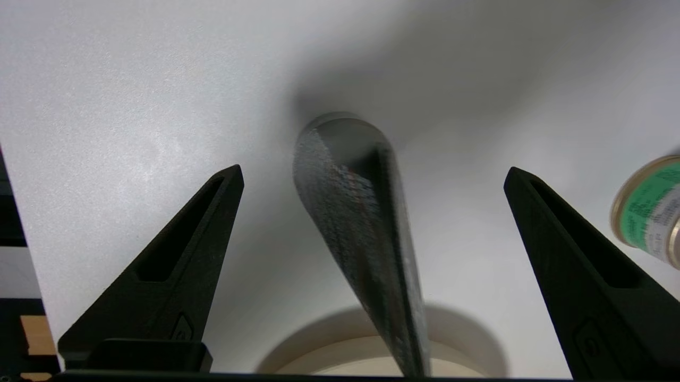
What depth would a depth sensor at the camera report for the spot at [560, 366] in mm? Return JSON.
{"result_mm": 295}
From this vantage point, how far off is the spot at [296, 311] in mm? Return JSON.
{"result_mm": 230}
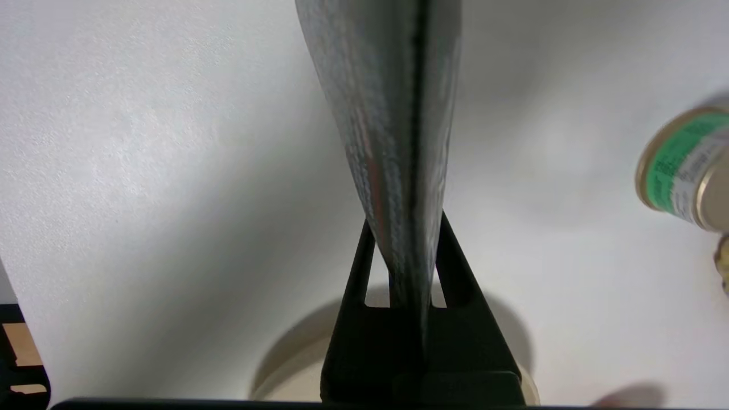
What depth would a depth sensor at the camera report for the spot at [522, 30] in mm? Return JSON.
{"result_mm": 188}
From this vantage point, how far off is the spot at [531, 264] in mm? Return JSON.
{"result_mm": 254}
